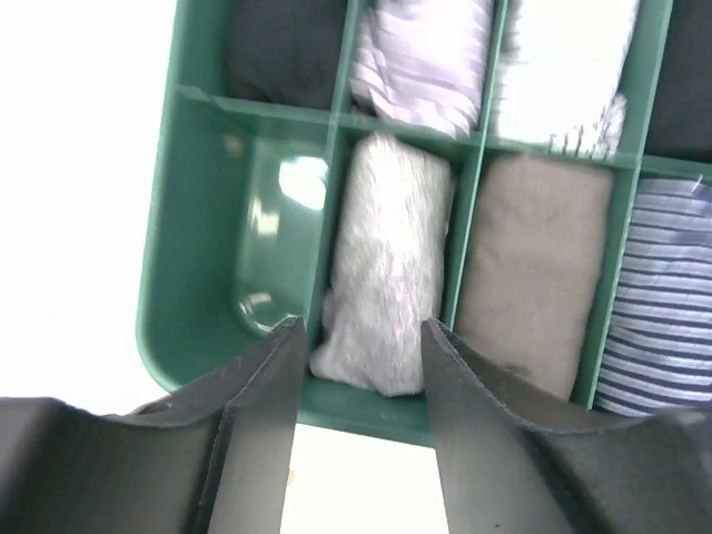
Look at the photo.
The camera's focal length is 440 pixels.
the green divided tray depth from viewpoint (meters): 0.241
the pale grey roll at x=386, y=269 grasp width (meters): 0.049
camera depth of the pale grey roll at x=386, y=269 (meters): 0.191
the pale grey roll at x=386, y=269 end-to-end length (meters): 0.105
